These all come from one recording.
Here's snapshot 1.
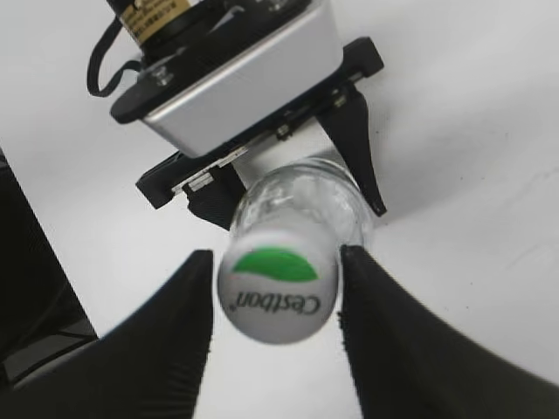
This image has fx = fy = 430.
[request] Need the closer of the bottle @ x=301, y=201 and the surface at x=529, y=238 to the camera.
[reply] The bottle @ x=301, y=201.
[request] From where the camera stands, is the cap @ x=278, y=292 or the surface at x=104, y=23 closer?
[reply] The cap @ x=278, y=292.
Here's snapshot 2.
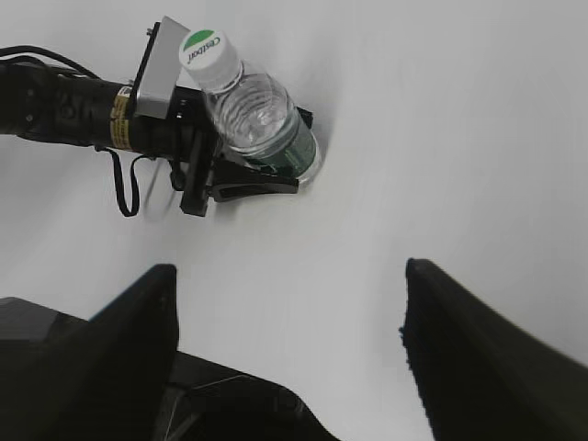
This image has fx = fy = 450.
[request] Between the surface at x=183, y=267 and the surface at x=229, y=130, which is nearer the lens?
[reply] The surface at x=229, y=130.
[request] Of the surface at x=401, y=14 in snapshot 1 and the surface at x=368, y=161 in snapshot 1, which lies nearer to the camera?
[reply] The surface at x=368, y=161 in snapshot 1.
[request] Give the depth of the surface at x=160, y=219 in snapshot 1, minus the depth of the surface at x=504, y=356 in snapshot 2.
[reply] 22.4 centimeters.
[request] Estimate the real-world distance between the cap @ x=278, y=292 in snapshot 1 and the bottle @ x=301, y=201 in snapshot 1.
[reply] Approximately 5.3 centimeters.
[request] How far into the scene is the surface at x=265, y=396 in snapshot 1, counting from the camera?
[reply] Approximately 30.0 centimeters.
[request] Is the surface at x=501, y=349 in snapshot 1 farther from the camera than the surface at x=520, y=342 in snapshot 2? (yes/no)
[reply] Yes.
